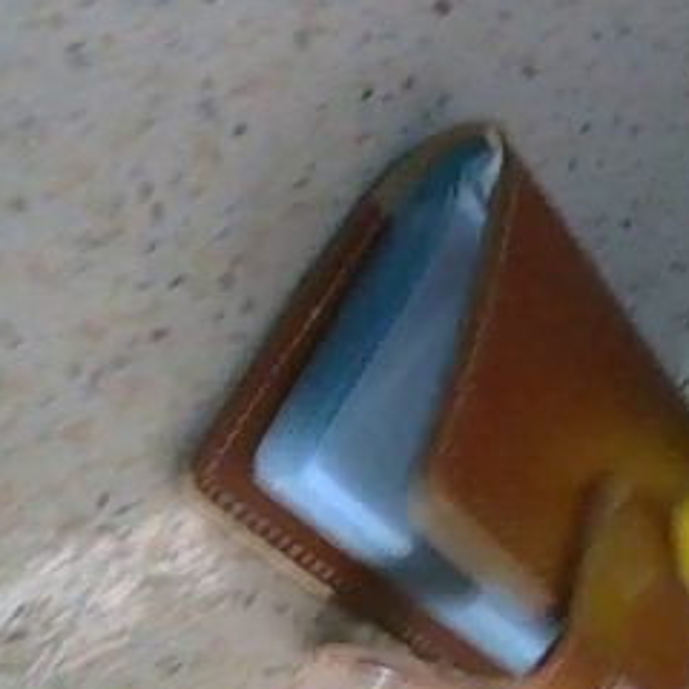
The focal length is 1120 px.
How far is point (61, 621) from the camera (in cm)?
16.9
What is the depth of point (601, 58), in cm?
23.2
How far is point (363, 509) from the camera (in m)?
0.178
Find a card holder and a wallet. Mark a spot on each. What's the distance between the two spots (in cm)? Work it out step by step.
Card holder: pixel (561, 457), depth ≈ 19.5 cm
Wallet: pixel (452, 437), depth ≈ 17.7 cm
Gap across the image ≈ 1.9 cm
Depth gap = 19.5 - 17.7 = 1.8 cm
Straight-line distance = sqrt(gap across the image^2 + depth gap^2) = sqrt(1.9^2 + 1.8^2) = 2.6 cm
